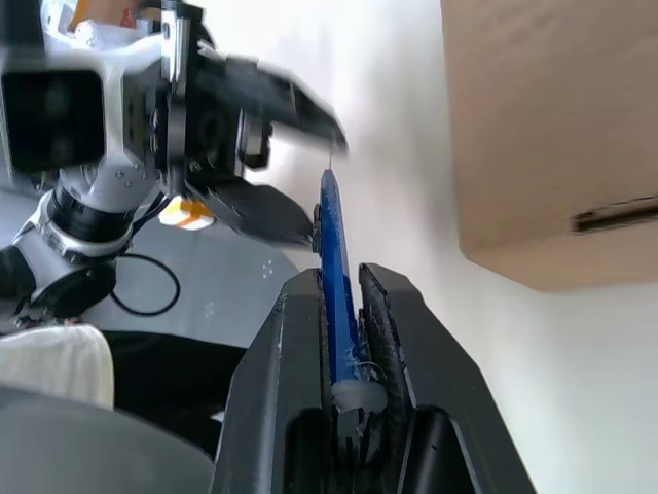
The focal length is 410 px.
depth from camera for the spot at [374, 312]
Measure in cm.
roughly 7.8cm
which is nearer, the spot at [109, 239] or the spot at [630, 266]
the spot at [630, 266]
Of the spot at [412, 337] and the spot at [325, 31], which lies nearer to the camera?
the spot at [412, 337]
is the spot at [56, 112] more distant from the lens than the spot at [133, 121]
no
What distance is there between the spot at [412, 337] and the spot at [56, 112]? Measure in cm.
roughly 15.1cm
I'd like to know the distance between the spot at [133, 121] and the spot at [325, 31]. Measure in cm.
roughly 20.2cm
